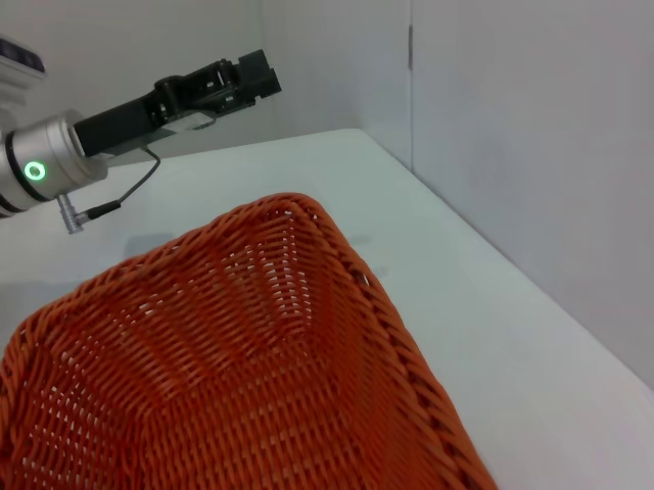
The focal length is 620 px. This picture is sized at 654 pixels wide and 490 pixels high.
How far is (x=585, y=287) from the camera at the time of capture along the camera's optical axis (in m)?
0.473

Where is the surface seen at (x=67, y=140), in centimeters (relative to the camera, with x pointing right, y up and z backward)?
(-22.0, 8.8, -51.6)

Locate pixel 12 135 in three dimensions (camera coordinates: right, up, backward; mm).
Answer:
(-264, 92, -514)

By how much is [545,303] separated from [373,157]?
393 millimetres

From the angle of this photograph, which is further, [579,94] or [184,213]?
[184,213]

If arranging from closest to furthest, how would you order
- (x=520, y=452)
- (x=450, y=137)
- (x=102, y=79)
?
(x=520, y=452) → (x=450, y=137) → (x=102, y=79)

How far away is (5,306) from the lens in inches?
24.15

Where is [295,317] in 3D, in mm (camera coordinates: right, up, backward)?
(-31, -59, -503)

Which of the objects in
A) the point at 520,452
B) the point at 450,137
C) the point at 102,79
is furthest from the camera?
the point at 102,79

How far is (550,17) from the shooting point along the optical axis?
439 millimetres

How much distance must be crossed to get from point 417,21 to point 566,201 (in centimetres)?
28.6

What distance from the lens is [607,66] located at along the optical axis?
1.297ft

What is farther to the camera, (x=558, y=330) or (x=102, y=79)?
(x=102, y=79)

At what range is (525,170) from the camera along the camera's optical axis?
515mm

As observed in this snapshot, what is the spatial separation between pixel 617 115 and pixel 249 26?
3.441ft

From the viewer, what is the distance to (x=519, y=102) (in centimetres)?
50.0

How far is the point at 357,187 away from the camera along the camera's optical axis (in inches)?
30.43

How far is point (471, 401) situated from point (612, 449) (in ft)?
0.306

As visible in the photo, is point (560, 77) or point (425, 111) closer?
point (560, 77)

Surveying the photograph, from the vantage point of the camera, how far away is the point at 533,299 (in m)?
0.533

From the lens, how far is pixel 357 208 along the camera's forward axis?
28.37 inches

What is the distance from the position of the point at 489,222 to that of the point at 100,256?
0.417m

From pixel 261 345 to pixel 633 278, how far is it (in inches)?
10.92
